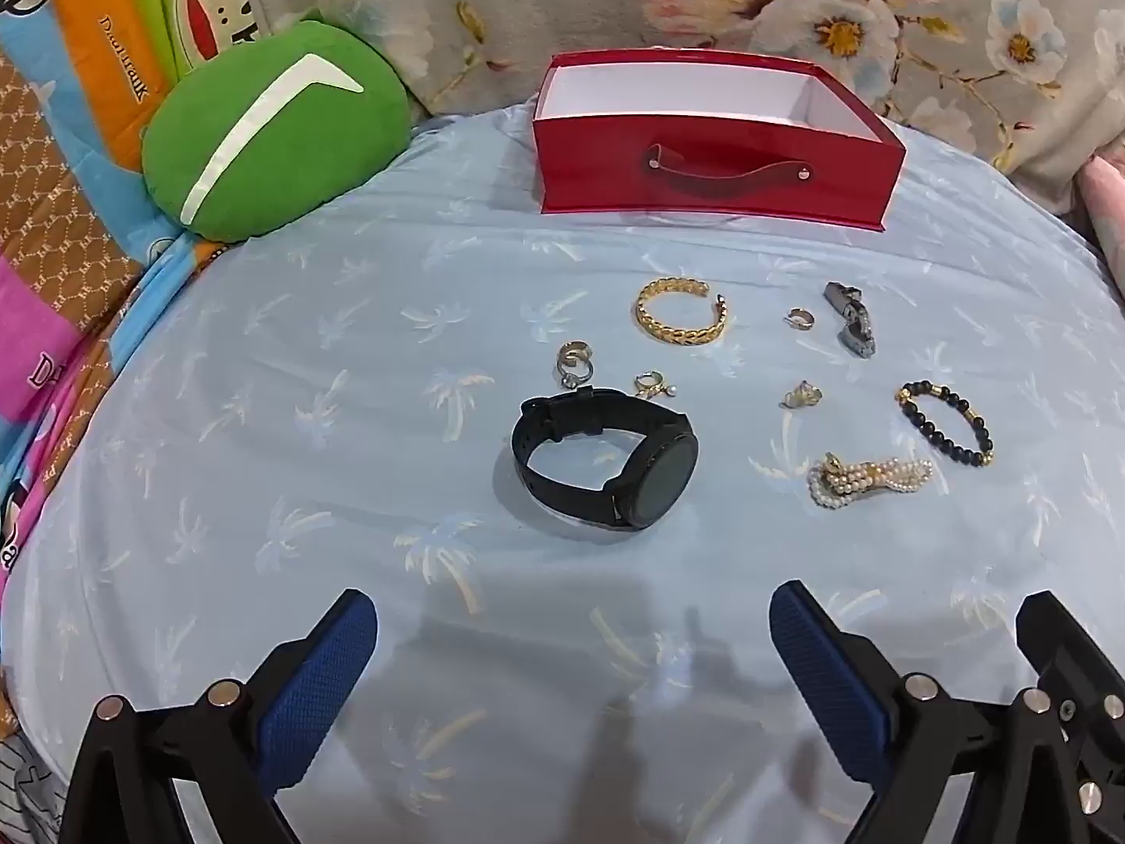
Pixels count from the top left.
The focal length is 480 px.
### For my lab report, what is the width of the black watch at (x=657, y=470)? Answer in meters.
Approximately 0.082 metres.

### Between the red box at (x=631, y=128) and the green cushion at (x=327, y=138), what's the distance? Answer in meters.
~0.381 metres

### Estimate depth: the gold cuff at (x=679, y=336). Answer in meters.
Around 0.274 metres.

